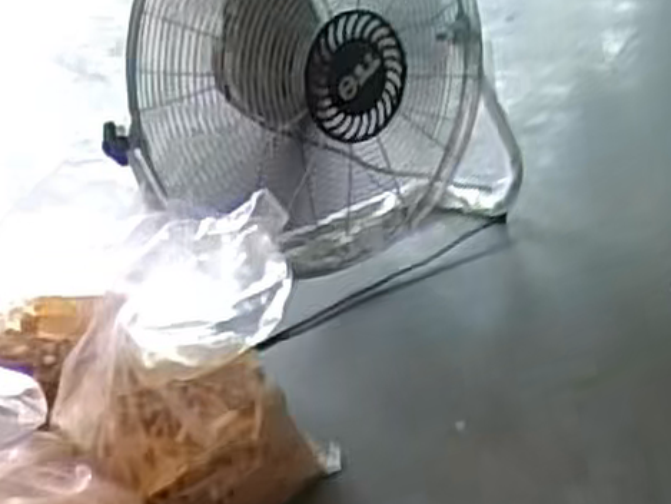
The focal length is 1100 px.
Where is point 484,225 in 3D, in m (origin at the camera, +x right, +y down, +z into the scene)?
(0.220, -0.039, 1.613)

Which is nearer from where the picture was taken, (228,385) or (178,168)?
(228,385)

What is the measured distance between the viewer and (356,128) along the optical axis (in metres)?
1.432

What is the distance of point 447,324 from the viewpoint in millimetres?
1484

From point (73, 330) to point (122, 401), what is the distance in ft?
0.423

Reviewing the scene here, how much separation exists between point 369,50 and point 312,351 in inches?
15.45

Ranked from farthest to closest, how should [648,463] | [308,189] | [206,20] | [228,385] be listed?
[308,189]
[206,20]
[648,463]
[228,385]

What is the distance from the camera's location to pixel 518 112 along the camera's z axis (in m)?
2.015

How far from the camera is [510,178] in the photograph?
63.94 inches

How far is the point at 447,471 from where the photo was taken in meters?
1.169

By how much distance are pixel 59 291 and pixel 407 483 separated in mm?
421

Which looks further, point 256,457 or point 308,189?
point 308,189

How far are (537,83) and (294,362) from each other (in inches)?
39.24

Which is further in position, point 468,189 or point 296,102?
point 468,189

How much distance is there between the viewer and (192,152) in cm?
145.3

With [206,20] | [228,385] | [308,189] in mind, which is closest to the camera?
[228,385]

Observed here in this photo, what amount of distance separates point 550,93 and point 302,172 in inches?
31.99

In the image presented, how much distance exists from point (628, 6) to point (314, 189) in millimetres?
1562

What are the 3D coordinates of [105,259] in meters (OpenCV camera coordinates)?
(-0.235, 0.008, 1.144)

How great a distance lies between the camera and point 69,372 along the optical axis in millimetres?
1088

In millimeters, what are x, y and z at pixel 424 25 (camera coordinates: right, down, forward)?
(124, -316, 1520)

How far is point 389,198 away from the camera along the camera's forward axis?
169.2 cm

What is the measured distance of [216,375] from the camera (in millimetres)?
993
